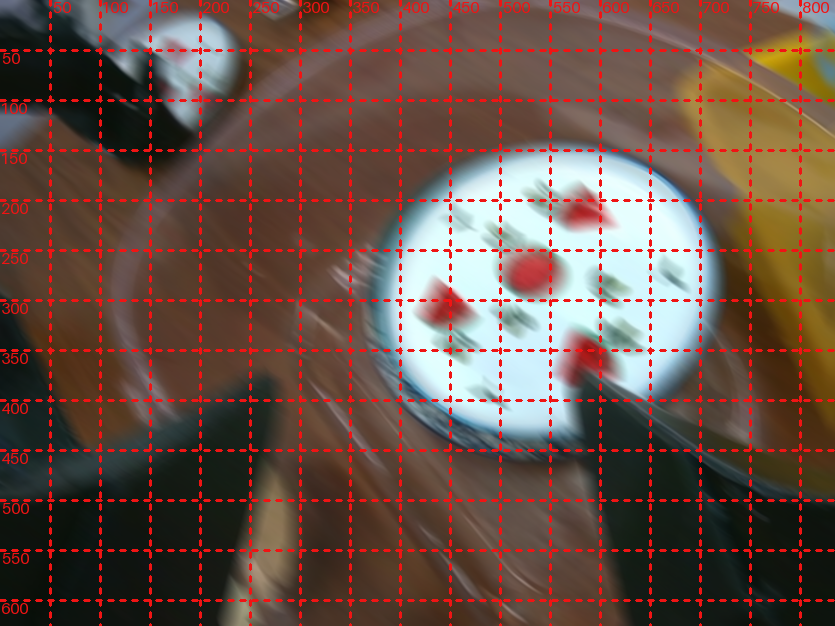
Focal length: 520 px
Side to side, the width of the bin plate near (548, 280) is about 0.21m.
